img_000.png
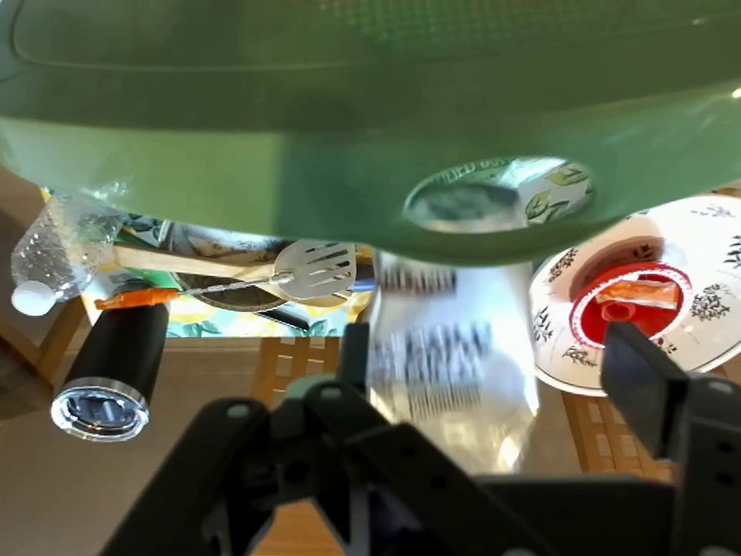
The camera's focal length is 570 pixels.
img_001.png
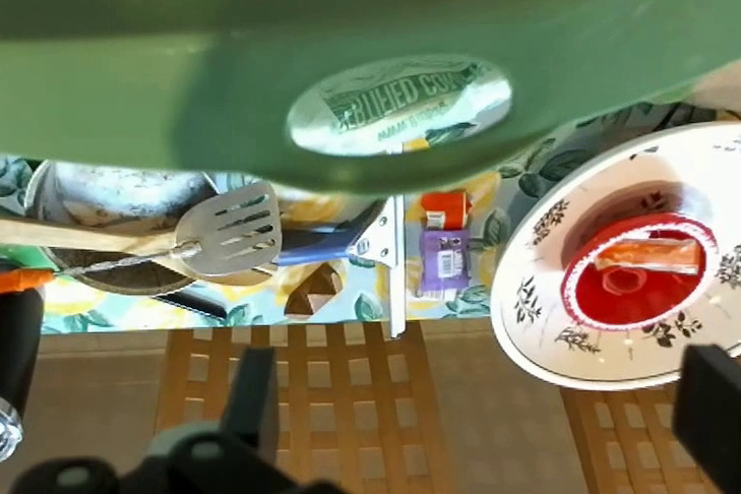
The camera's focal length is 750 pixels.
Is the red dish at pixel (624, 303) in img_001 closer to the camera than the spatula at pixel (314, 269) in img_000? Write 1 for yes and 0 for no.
0

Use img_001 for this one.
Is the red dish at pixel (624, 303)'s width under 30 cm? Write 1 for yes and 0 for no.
1

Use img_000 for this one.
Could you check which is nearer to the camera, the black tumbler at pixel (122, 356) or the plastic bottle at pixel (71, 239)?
the plastic bottle

